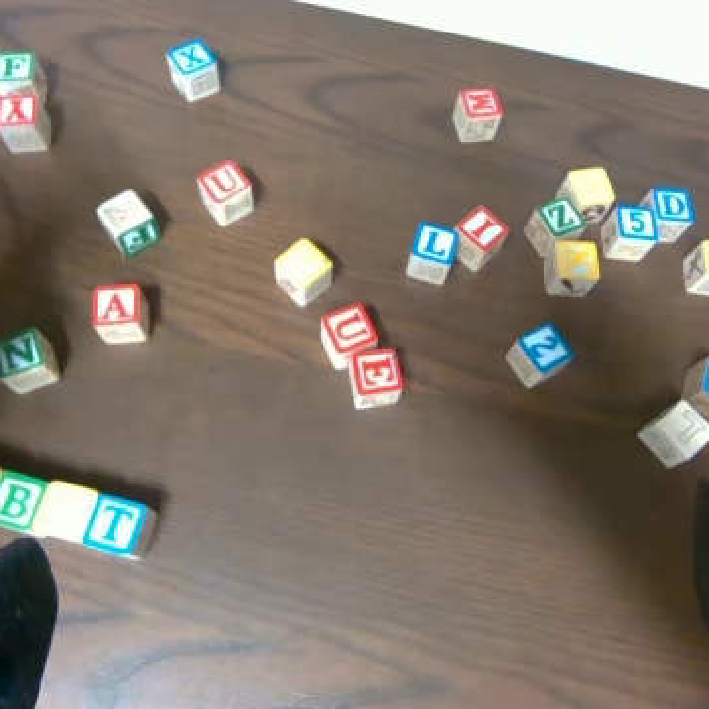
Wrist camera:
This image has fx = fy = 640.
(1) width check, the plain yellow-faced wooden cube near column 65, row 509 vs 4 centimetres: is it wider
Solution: no
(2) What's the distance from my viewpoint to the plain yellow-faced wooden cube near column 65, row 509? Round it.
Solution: about 37 centimetres
